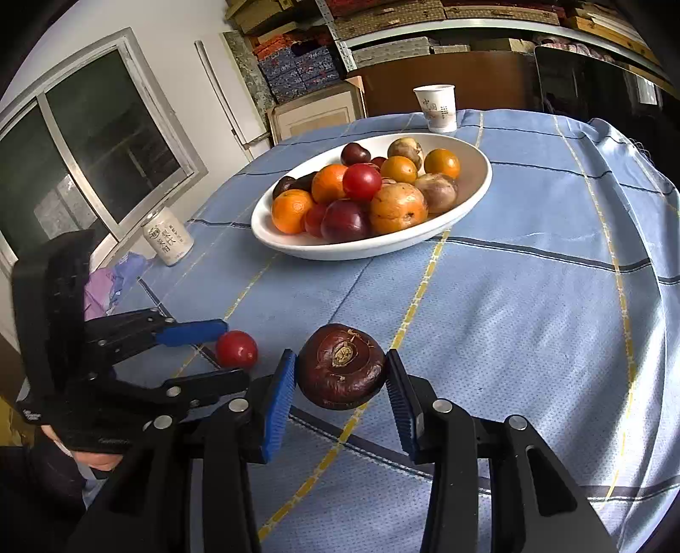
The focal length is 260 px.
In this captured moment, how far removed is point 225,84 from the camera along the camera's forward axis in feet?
3.53

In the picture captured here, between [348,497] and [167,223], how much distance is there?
41.2 cm

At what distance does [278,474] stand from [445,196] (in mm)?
227

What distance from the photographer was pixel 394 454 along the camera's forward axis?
11.4 centimetres

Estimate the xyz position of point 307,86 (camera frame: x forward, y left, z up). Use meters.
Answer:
(1.221, 0.210, 1.230)

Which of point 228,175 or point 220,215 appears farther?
point 228,175

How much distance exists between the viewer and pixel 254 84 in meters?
1.22

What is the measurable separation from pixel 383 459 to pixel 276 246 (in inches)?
6.62

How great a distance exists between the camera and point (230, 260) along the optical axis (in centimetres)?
30.1

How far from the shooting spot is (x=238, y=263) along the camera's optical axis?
288mm

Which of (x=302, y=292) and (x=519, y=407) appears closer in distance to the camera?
(x=519, y=407)

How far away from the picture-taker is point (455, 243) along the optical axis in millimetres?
194

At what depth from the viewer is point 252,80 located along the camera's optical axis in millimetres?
1198

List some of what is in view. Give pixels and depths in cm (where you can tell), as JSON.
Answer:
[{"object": "blue checked cloth", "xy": [531, 306], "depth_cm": 13.7}, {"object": "paper cup", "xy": [437, 107], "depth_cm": 33.9}, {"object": "drink can", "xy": [167, 238], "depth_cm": 33.7}, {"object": "white oval bowl", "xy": [475, 187]}, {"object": "dark brown round fruit", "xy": [341, 365], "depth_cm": 11.0}, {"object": "red tomato", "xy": [236, 348], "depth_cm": 16.7}]

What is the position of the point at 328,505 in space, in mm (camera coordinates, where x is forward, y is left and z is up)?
(102, 7, -112)

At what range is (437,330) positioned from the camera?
0.15 metres

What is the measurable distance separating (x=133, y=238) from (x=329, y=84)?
4.415 feet

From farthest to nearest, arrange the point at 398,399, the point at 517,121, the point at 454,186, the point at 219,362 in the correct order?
the point at 517,121 → the point at 454,186 → the point at 219,362 → the point at 398,399
